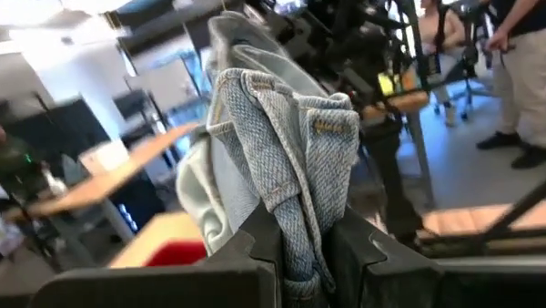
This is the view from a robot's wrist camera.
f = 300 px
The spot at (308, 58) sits 11.5 in from the camera.
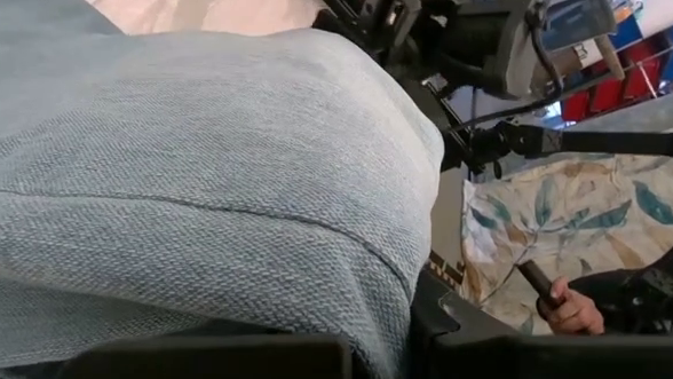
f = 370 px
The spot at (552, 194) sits 90.5 in from the camera.
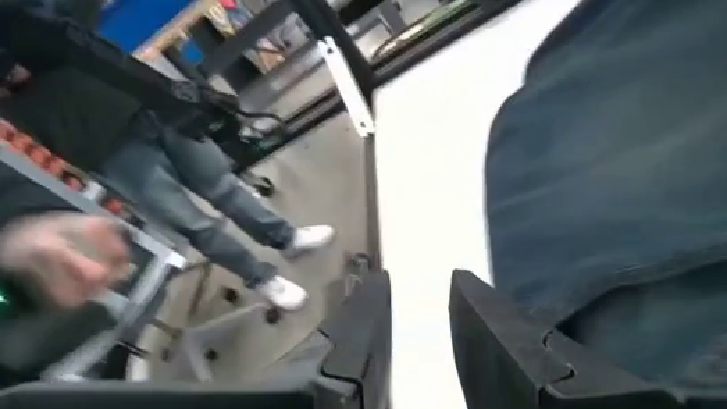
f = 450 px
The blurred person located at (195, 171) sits 70.0 in from the camera.
